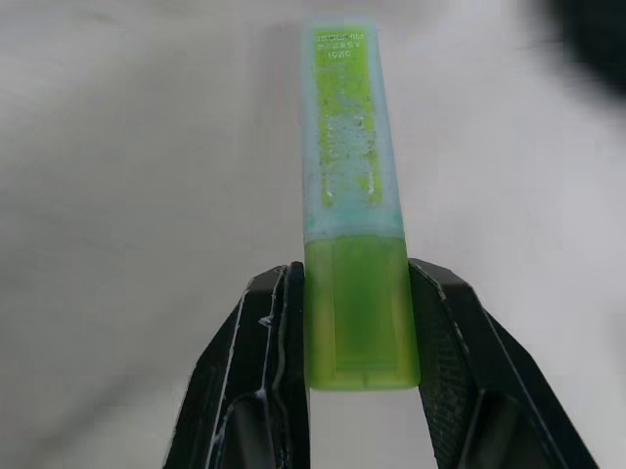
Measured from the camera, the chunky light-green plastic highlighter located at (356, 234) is 9.0 centimetres away.
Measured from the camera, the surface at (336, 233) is 9.1 centimetres away.
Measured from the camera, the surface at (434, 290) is 7.5 centimetres away.
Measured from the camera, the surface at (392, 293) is 8.6 centimetres away.
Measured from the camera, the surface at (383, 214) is 9.2 centimetres away.
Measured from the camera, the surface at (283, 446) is 6.1 centimetres away.
